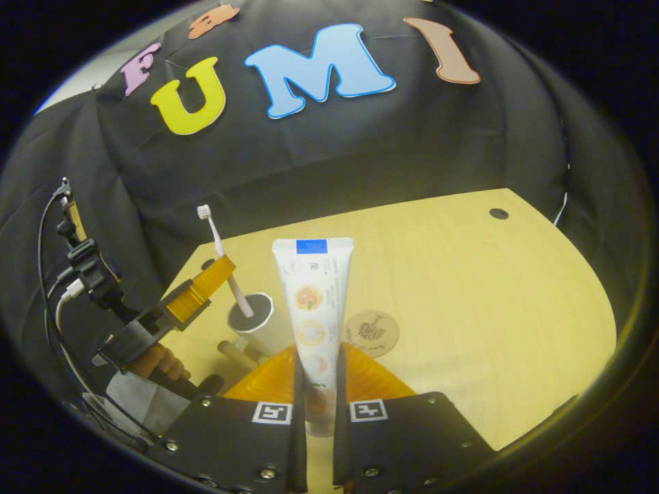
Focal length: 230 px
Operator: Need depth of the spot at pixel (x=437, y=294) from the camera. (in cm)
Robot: I'd say 34.0 cm.
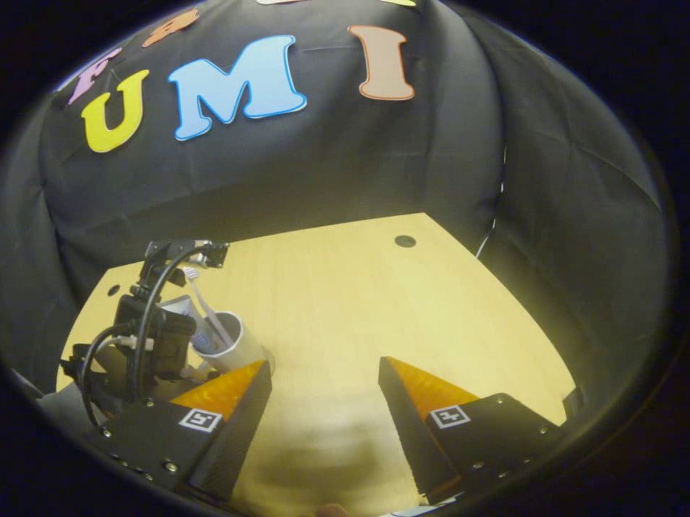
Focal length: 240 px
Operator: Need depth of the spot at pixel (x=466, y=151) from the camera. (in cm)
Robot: I'd say 52.8 cm.
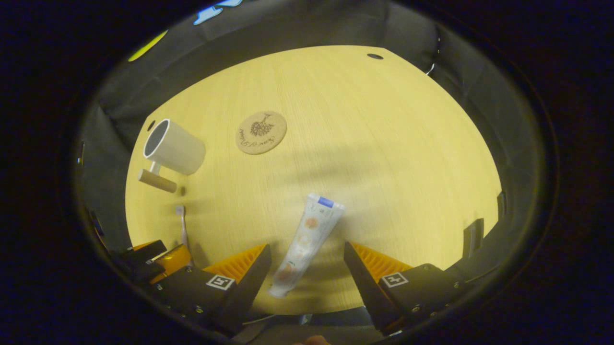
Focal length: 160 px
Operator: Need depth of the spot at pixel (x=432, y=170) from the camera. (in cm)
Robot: I'd say 19.3 cm.
